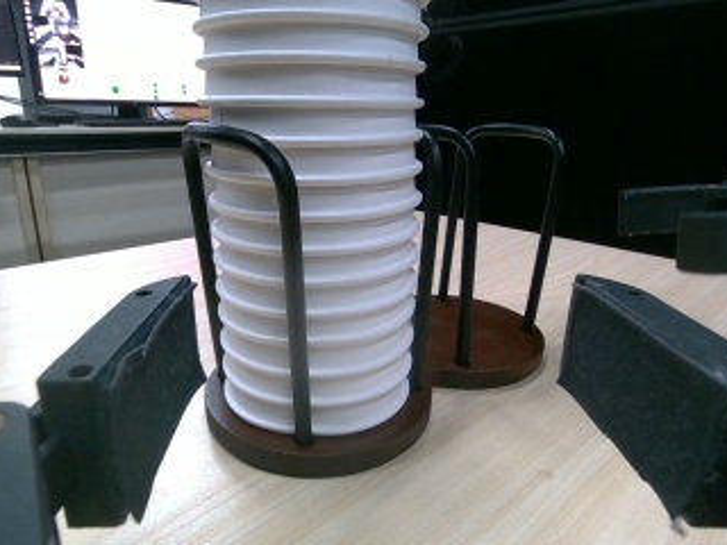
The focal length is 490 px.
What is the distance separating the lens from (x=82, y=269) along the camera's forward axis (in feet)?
1.390

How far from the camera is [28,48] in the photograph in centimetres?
132.1

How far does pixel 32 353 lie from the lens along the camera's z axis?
0.272 m

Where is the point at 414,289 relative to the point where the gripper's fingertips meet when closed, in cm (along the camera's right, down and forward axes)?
(2.0, 0.1, 10.9)

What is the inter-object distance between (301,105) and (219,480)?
0.141 meters

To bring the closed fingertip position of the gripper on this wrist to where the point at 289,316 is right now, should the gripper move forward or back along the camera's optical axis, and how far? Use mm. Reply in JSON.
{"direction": "forward", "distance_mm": 56}

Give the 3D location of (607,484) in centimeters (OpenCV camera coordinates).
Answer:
(9.3, 8.2, 19.4)

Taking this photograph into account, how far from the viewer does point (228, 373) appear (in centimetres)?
20.9

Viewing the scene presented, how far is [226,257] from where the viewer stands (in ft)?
0.613

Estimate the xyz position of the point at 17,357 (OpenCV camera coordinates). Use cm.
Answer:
(-19.7, 4.9, 26.5)

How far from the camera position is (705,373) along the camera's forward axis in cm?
7.3

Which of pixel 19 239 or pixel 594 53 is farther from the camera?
pixel 19 239

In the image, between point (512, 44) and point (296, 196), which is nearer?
point (296, 196)

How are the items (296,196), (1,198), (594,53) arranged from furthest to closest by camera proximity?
(1,198) → (594,53) → (296,196)

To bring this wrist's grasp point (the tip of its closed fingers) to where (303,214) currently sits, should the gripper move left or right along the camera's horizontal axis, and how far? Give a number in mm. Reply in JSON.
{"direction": "left", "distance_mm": 23}

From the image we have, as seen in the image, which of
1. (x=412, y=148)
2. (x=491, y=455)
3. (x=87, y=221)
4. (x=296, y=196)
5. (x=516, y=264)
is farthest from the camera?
(x=87, y=221)

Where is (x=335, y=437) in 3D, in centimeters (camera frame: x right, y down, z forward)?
(-1.2, 6.6, 19.6)

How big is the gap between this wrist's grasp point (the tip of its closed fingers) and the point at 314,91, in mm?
78

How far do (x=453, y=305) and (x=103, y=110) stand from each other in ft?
5.234

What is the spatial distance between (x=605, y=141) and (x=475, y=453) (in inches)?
27.95

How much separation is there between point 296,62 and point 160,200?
1.457 m

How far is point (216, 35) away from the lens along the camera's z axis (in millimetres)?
157

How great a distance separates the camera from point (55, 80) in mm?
1384

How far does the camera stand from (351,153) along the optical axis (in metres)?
0.163

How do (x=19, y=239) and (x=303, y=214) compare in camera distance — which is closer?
(x=303, y=214)

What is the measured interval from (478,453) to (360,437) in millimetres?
51

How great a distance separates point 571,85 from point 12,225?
130.8cm
